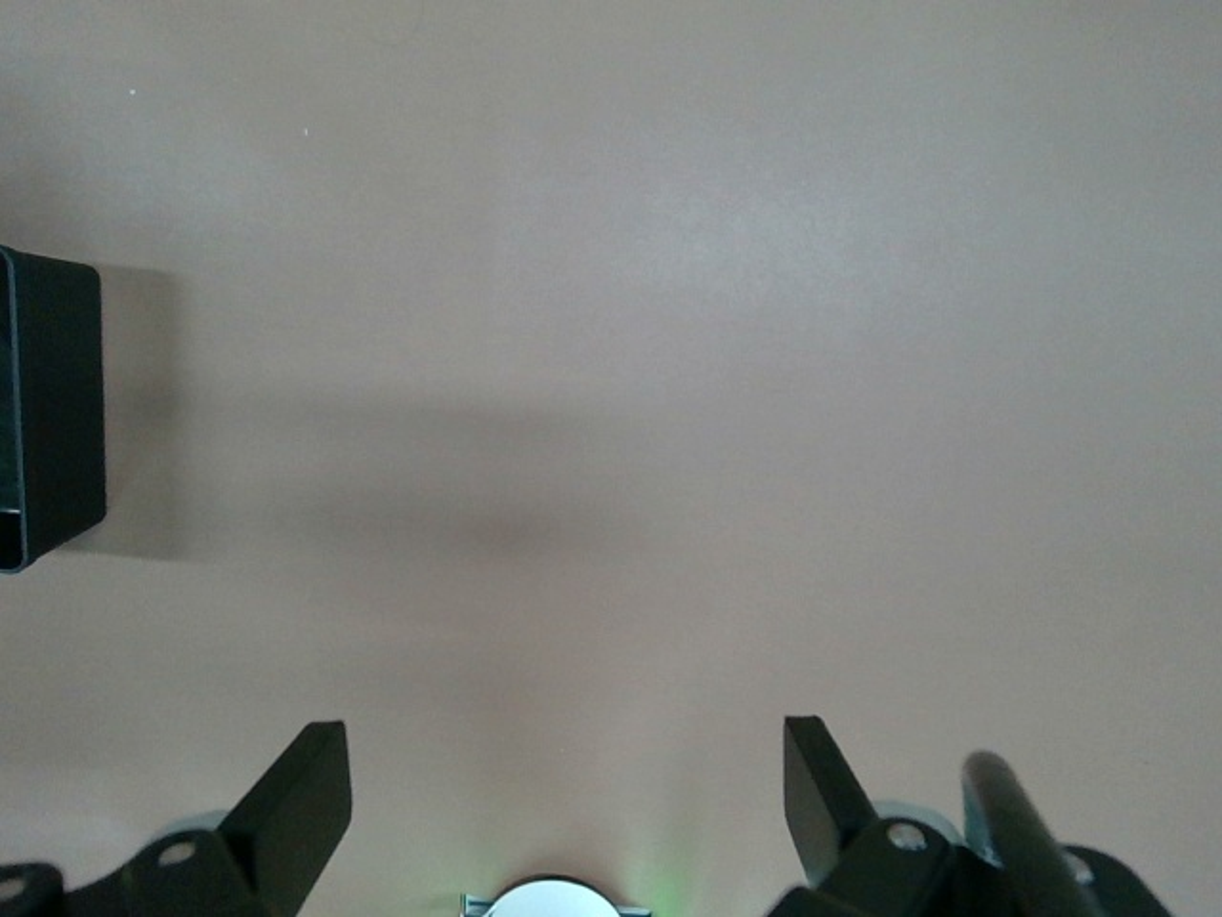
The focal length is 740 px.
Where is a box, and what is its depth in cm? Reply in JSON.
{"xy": [48, 411], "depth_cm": 55.8}
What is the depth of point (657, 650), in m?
0.68
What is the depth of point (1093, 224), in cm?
59.4
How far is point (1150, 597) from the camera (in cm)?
65.7
